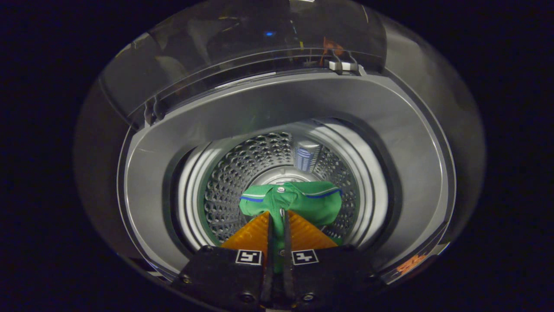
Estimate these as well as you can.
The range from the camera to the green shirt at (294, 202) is 14.4 centimeters.
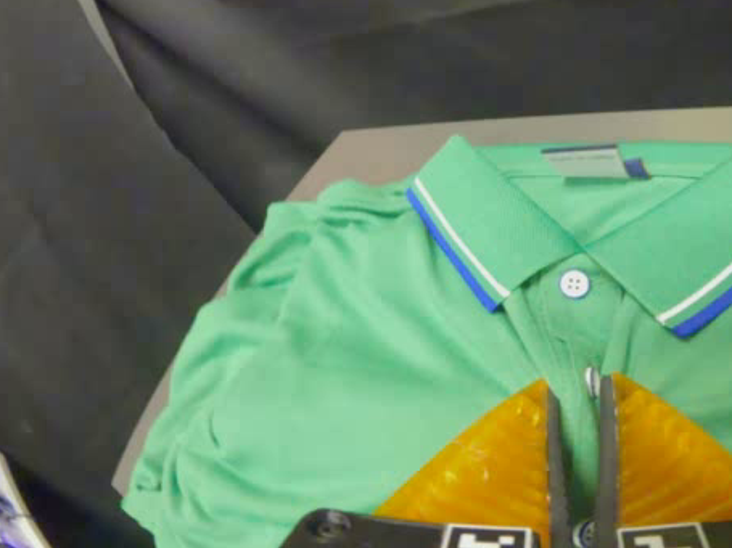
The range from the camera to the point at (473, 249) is 18.3 centimeters.
